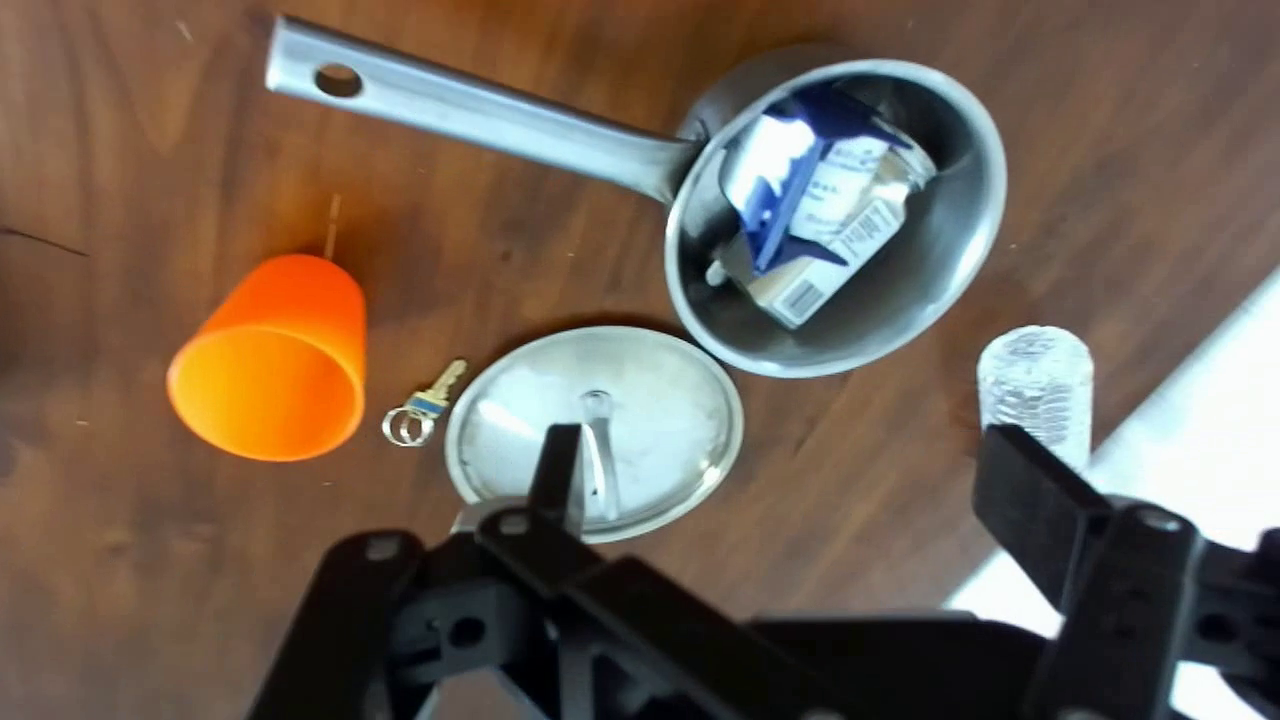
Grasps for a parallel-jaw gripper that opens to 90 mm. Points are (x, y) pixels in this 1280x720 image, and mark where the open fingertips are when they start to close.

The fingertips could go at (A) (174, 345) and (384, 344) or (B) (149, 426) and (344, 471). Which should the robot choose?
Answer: A

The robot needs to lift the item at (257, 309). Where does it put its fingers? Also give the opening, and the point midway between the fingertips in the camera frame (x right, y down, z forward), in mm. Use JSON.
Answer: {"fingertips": [[173, 329], [382, 388]], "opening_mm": 90, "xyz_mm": [-166, -1, 338]}

